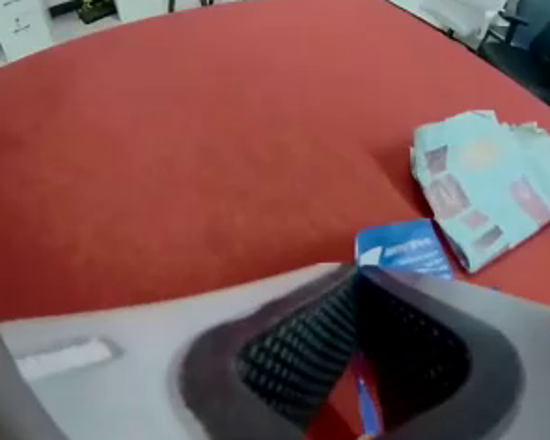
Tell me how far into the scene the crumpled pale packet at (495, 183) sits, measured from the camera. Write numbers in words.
Seventeen centimetres.
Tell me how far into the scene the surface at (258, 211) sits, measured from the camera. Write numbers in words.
Eighteen centimetres.
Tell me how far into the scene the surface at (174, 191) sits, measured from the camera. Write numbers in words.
Eighteen centimetres.
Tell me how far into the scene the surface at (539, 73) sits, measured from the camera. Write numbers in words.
Ninety-three centimetres.
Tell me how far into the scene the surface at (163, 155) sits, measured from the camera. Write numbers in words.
Nineteen centimetres.
